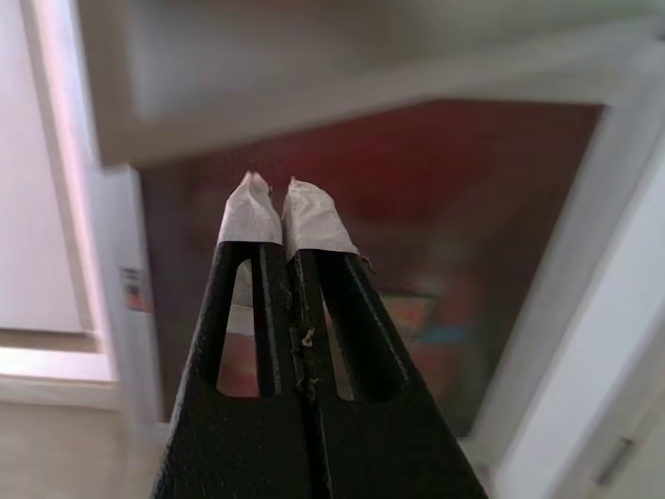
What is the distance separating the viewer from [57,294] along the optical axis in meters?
1.225

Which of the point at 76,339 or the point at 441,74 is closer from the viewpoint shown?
the point at 441,74

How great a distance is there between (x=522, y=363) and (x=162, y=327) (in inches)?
22.48

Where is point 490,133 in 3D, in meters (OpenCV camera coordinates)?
(0.180, -0.137, 0.773)

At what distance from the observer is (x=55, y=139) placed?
0.983 metres

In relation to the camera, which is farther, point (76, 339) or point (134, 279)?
point (76, 339)

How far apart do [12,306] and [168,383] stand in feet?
1.452

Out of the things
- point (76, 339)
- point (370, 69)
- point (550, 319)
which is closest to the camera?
point (370, 69)

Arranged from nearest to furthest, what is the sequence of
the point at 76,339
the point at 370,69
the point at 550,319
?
the point at 370,69
the point at 550,319
the point at 76,339

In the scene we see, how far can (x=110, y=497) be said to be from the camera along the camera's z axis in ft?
4.112

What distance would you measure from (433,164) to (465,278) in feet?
0.677

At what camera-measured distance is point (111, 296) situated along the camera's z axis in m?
0.915

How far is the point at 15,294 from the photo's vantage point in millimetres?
1220

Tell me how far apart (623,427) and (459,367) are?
24.8 cm

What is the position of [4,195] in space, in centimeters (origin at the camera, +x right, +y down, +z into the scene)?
(-58.8, -9.7, 105.1)

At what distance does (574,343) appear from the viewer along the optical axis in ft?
3.248

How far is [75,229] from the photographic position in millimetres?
1103

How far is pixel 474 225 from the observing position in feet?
2.856

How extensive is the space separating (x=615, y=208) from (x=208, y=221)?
51.6 centimetres

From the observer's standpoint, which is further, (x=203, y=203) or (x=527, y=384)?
(x=527, y=384)

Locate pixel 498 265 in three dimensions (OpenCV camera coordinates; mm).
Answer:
(223, 20, 920)

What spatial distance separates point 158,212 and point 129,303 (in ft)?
0.600

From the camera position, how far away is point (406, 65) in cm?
71.4
